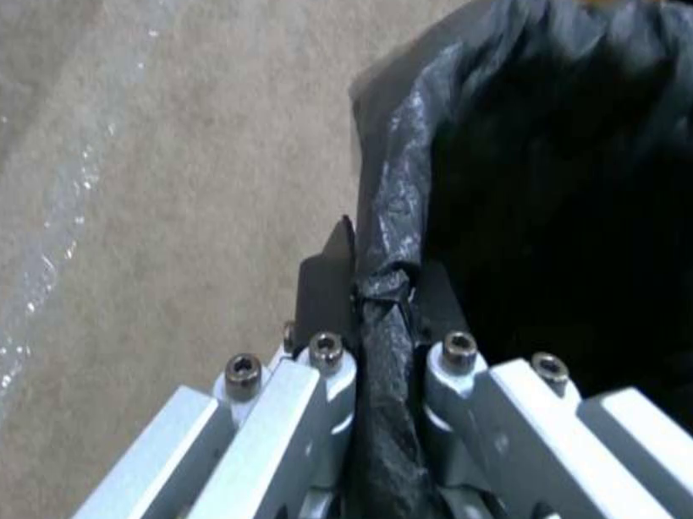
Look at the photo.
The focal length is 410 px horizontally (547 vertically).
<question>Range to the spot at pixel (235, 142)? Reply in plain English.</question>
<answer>Approximately 25.1 inches.</answer>
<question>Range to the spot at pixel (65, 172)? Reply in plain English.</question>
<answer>Approximately 20.8 inches.</answer>
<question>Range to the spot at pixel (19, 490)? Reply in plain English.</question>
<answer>Approximately 15.3 inches.</answer>
